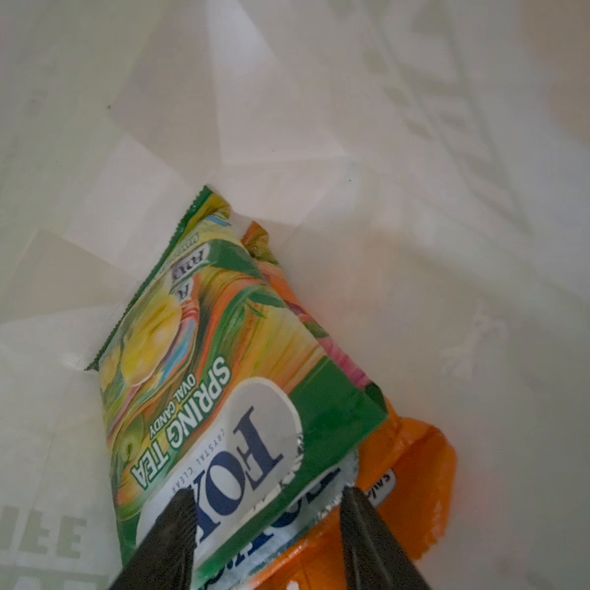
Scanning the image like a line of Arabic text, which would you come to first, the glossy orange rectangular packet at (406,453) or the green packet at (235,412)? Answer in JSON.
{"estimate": "the glossy orange rectangular packet"}
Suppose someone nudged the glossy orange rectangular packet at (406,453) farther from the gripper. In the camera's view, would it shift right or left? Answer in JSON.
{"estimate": "right"}
